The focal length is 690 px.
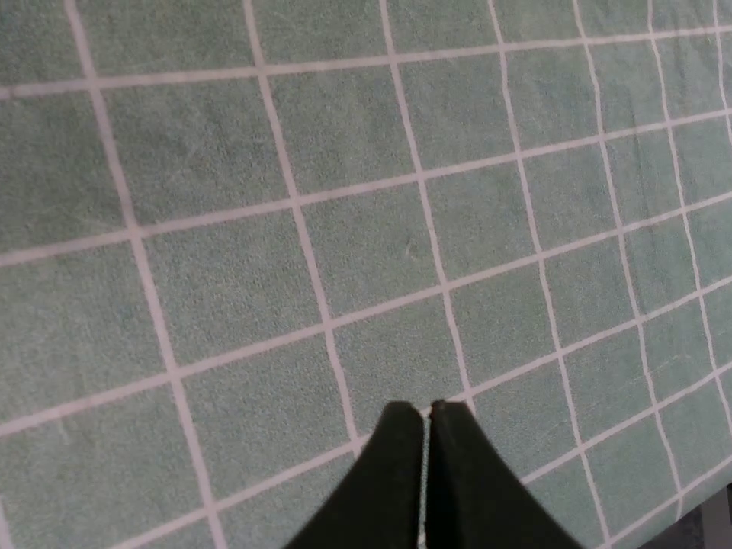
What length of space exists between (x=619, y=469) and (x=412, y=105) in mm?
173

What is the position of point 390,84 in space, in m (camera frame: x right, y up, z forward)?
(0.008, 0.064, 0.232)

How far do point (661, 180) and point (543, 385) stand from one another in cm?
11.5

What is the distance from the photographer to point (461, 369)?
243mm

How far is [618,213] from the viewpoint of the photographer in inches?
11.32

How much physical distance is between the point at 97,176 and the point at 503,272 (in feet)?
0.463

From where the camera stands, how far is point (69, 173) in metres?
0.182

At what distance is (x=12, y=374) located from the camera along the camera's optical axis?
17.4cm

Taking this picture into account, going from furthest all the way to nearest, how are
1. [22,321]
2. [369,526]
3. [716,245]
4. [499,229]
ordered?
[716,245] → [499,229] → [22,321] → [369,526]

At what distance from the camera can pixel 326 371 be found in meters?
0.216

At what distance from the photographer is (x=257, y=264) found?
20.6cm

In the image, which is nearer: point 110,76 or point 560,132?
point 110,76

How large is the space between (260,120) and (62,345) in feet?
0.272

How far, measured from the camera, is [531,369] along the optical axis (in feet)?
0.850

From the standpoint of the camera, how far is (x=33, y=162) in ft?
0.582

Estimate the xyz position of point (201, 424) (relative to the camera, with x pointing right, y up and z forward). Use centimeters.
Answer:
(-4.6, -4.2, 19.6)

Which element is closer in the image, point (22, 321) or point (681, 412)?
point (22, 321)

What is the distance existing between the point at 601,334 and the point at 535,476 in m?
0.065

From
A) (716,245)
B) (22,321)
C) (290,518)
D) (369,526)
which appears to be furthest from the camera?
(716,245)

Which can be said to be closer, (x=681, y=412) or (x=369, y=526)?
(x=369, y=526)

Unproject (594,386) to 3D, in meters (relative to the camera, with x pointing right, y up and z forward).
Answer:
(0.093, -0.046, 0.276)

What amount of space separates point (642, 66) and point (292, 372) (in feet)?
0.686

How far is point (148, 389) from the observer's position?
18.9 cm
